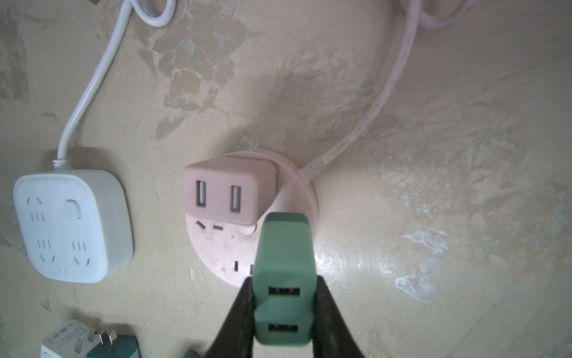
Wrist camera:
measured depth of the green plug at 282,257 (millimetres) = 82
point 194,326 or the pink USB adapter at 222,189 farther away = point 194,326
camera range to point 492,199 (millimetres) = 141
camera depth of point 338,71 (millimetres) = 146
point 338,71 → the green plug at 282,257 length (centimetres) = 13
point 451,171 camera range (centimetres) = 14
